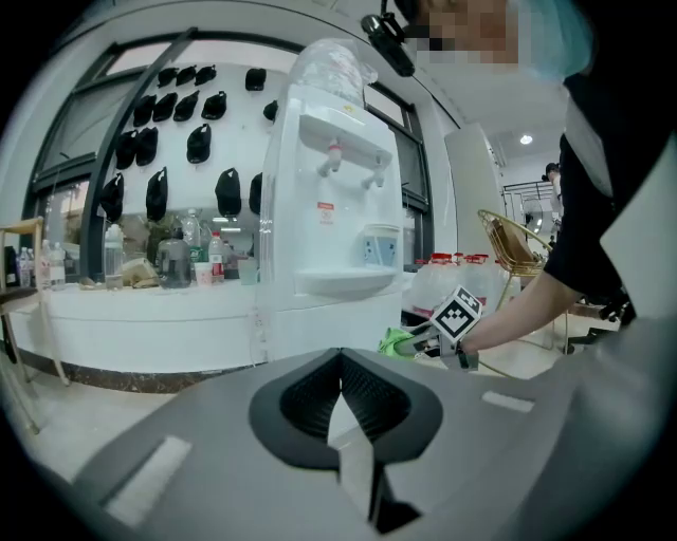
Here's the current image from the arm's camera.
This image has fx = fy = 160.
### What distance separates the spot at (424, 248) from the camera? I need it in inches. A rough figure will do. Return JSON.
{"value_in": 62}

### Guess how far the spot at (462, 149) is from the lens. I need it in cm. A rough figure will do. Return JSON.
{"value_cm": 110}

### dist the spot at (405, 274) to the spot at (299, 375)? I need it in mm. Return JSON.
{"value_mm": 1104}

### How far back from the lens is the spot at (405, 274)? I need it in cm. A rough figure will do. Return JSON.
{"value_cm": 106}

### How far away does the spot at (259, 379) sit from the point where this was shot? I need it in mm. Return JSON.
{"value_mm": 61}

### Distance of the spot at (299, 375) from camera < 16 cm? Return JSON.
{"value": true}

